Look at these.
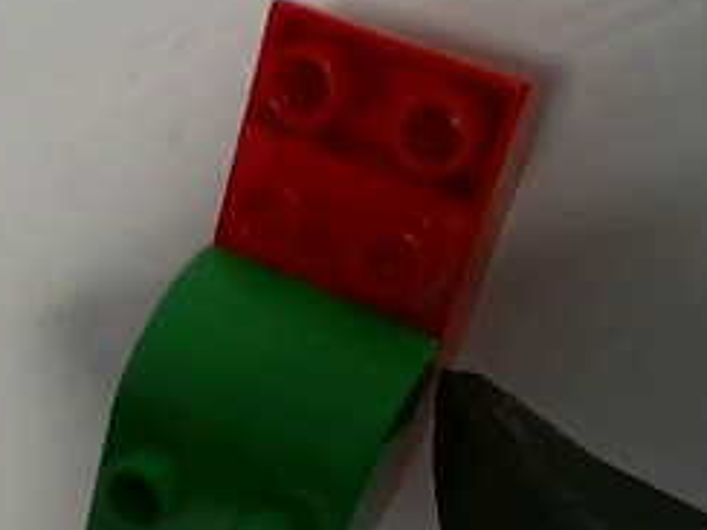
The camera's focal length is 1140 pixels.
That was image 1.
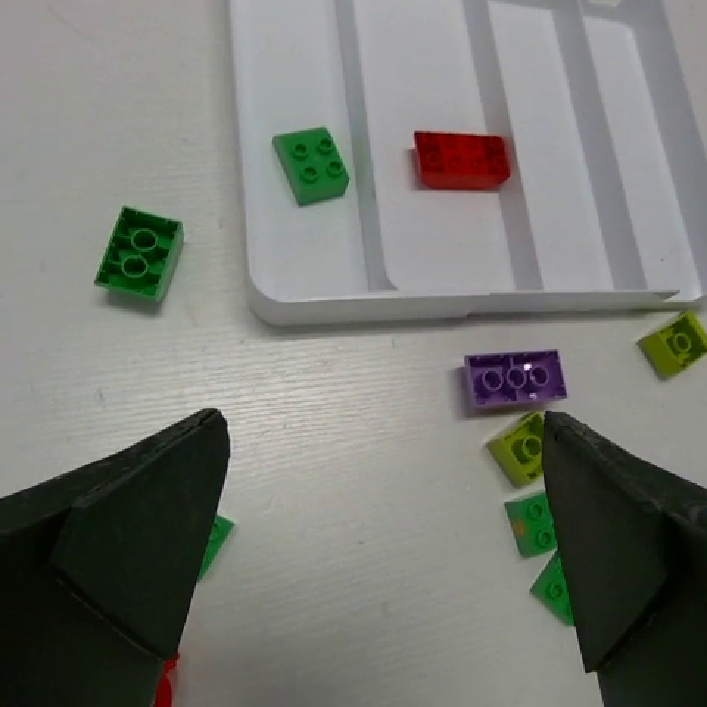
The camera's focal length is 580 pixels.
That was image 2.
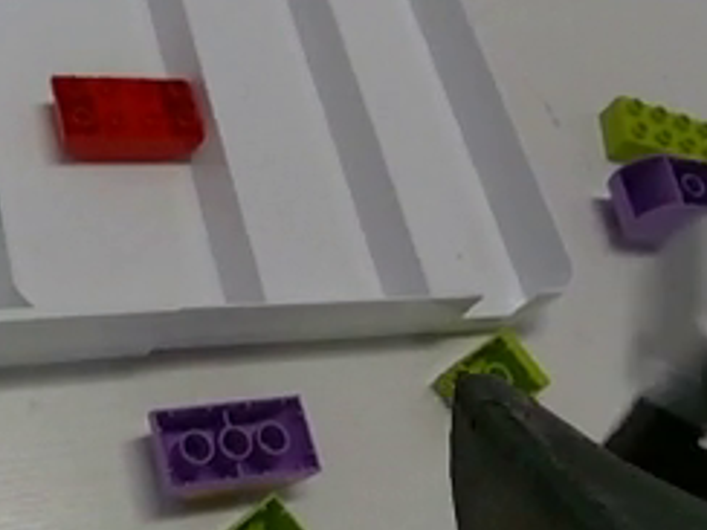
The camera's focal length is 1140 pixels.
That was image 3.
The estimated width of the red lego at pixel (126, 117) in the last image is 1.5 in.
